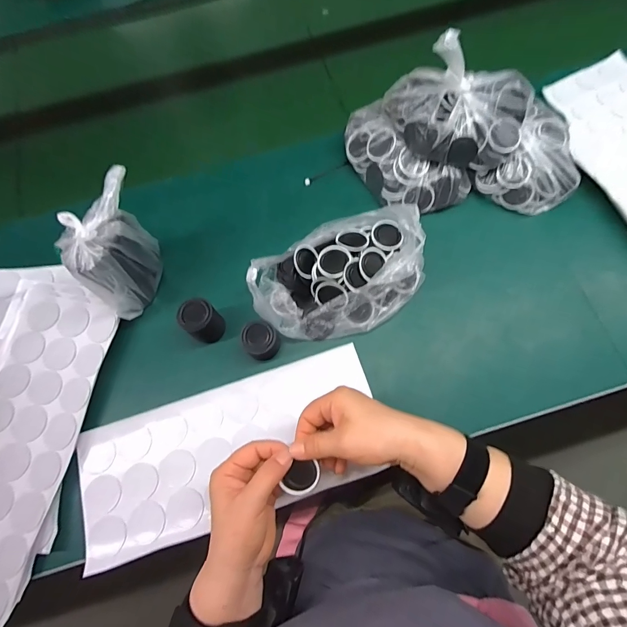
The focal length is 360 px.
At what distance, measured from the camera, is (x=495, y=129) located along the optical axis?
0.423 metres

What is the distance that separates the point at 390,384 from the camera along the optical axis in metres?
0.407

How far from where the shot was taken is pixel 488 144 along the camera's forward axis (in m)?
0.430

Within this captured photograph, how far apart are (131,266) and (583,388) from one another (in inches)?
20.18

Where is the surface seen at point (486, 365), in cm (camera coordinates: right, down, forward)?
(20.1, 6.1, 40.9)

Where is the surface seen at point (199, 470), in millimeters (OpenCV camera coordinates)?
(-124, 172, 393)

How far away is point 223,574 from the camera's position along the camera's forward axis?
291 mm

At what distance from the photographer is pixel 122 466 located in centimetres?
39.4

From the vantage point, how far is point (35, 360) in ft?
1.434

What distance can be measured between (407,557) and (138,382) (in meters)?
0.361

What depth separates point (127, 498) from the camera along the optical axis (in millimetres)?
385

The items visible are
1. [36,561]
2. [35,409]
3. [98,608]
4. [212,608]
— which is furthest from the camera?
[98,608]

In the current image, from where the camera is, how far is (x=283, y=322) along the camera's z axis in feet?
1.385

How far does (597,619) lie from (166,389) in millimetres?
416

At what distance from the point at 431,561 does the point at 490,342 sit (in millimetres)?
257

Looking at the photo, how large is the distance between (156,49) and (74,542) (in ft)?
4.688

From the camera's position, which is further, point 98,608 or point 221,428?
point 98,608

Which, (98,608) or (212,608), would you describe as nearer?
(212,608)

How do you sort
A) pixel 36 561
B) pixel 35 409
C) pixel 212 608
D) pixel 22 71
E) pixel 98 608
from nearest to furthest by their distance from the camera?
pixel 212 608
pixel 36 561
pixel 35 409
pixel 22 71
pixel 98 608

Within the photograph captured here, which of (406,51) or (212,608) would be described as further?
(406,51)

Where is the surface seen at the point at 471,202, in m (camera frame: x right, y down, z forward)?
(0.209, -0.146, 0.472)

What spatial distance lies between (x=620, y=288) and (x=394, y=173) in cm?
30.6

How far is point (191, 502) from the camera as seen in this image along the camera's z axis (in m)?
0.381
